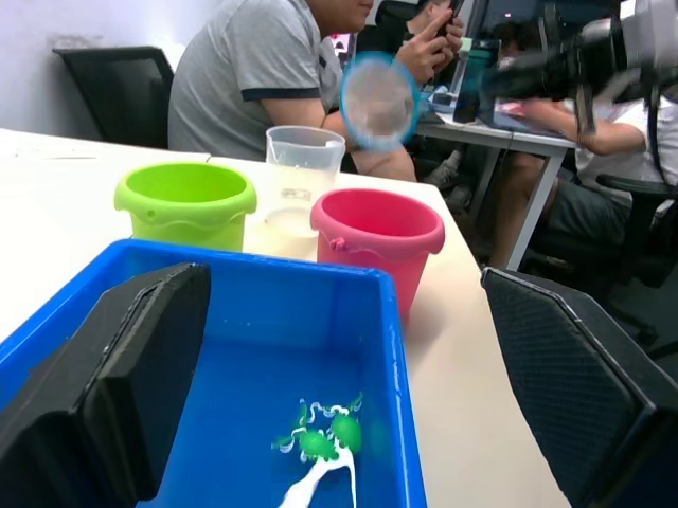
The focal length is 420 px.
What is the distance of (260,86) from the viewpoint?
86.7 cm

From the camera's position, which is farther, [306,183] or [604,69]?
[306,183]

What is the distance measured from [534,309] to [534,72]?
14.76 inches

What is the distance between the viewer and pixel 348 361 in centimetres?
29.5

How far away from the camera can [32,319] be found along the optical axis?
0.692 ft

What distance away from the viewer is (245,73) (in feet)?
2.853

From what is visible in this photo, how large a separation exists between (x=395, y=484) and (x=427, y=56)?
2.638 ft

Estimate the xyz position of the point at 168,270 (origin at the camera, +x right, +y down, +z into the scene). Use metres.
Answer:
(-0.033, 0.003, 0.083)

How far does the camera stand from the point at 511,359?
88 millimetres

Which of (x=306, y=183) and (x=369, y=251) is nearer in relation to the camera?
(x=369, y=251)

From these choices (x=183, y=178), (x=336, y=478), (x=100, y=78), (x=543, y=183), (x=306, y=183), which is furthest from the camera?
(x=543, y=183)

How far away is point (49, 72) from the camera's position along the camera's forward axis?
3.070ft

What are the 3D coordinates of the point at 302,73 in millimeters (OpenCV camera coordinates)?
(-62, -379, 869)

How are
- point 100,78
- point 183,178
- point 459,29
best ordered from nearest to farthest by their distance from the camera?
point 183,178 → point 459,29 → point 100,78

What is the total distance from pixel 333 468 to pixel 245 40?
0.865 meters

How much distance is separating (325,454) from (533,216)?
144.3 cm

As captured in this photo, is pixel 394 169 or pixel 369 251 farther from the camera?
pixel 394 169

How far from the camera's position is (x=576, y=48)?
34.9cm

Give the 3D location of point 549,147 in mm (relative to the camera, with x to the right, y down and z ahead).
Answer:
(697, -343, 1319)

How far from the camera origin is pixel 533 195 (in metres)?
1.433

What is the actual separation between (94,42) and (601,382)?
134.8 cm

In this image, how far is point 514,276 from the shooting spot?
0.291 feet

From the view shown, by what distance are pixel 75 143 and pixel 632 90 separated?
822 mm
